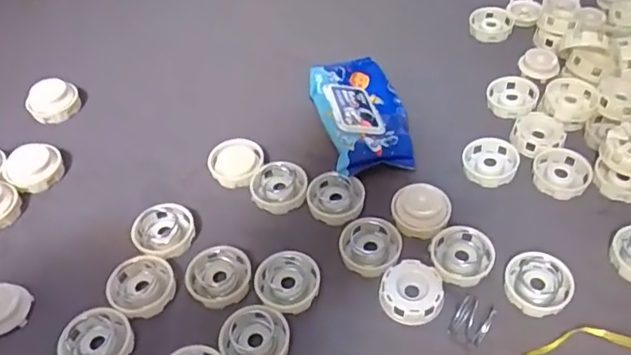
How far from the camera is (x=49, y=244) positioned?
1.986 feet

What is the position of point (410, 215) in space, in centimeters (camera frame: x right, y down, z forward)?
(9.7, 3.8, 56.0)

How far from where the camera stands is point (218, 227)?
0.598m

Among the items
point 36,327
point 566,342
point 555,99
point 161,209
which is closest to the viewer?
point 566,342

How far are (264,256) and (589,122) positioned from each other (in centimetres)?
41.2

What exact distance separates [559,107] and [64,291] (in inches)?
22.85

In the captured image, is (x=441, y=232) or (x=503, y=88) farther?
(x=503, y=88)

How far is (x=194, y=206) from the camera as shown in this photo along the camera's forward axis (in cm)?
61.0

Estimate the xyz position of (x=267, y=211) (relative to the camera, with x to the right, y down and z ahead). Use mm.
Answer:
(-51, 36, 603)

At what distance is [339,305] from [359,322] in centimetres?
2.6

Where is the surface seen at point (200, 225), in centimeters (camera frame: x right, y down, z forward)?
(-12.1, 5.1, 60.2)

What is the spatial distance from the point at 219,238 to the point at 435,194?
0.756 feet

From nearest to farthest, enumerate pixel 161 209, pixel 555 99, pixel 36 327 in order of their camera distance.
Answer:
pixel 36 327, pixel 161 209, pixel 555 99

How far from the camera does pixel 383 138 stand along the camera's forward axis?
0.618 meters

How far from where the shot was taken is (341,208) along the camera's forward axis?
1.939ft

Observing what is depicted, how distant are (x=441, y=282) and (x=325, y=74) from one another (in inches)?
11.56

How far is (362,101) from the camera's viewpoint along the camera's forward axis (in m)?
0.667

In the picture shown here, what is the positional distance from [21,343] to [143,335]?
10.7cm

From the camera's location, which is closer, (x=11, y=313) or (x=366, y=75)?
(x=11, y=313)

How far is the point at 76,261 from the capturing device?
1.921 feet

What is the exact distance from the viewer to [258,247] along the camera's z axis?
22.57 inches

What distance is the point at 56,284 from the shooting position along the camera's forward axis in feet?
1.846

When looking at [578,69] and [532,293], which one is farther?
[578,69]
